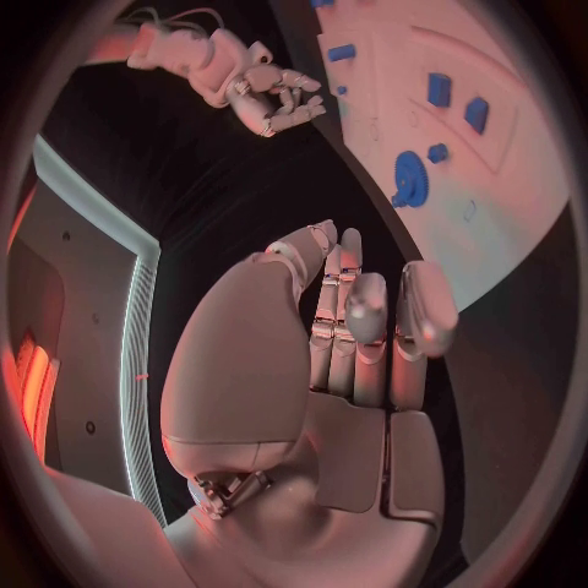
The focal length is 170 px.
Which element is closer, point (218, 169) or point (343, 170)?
point (343, 170)

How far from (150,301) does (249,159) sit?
144.2cm

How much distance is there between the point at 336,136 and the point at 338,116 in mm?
85

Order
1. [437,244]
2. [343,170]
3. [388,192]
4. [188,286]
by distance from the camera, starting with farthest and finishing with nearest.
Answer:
1. [188,286]
2. [343,170]
3. [388,192]
4. [437,244]

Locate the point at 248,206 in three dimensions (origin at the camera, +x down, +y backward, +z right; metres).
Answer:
(-0.460, -1.013, -0.320)

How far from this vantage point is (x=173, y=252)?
4.354 ft

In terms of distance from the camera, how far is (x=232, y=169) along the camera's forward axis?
1242mm

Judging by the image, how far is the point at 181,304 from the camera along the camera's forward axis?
1049 mm

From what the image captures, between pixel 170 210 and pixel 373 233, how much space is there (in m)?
1.874

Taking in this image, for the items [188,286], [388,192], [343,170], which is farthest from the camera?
[188,286]

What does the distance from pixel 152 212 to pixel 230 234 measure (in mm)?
1284

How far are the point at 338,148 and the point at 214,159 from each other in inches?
48.83

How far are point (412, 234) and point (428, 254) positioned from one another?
0.042m

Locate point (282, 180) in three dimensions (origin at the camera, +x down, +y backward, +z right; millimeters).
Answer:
(-569, -955, -90)

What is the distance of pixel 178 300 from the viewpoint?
108.3 centimetres

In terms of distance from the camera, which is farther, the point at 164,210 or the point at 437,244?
the point at 164,210

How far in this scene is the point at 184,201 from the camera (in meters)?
1.352

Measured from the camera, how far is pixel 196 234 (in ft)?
3.956

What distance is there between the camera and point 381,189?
0.275 m

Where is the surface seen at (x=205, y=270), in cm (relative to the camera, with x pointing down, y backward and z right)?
(-12.8, -102.6, -62.1)

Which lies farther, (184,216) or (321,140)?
(184,216)

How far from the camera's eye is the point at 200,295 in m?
0.972

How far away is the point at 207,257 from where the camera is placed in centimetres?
104.9
